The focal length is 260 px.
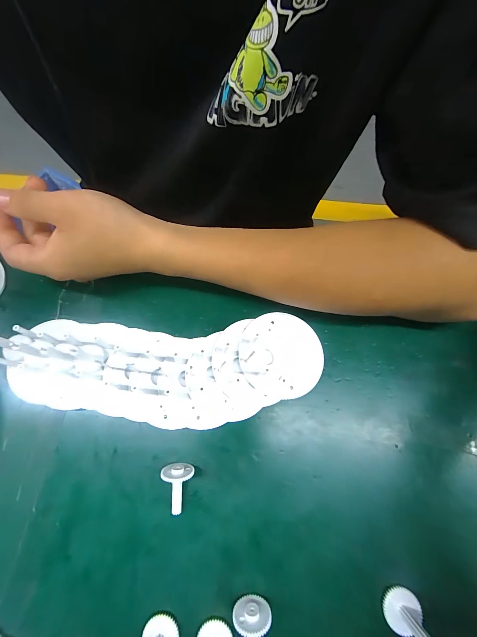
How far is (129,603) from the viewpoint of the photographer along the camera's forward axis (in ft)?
0.493

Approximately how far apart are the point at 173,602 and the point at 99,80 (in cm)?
34.8

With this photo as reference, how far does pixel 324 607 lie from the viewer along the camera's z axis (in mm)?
146

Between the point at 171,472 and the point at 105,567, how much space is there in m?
0.066

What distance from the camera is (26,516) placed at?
0.170m

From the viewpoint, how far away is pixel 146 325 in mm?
208

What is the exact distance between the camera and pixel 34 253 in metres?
0.183

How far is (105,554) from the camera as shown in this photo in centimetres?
16.0

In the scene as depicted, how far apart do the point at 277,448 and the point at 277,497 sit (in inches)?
1.07

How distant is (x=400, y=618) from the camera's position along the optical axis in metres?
0.137

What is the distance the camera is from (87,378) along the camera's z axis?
188mm

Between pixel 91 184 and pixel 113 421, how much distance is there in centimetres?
25.8

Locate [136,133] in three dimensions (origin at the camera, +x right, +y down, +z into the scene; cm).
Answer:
(-9.3, -16.8, 24.0)

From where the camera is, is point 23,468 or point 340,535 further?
point 23,468

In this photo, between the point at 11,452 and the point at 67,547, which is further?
the point at 11,452

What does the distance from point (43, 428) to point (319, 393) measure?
0.198 m

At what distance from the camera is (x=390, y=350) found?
197 millimetres

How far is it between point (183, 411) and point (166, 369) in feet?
0.104

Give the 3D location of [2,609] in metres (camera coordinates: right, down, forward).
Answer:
(-0.136, 0.168, 0.152)

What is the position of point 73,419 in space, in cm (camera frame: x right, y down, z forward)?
(-11.8, 7.3, 18.9)

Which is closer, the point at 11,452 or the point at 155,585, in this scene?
the point at 155,585
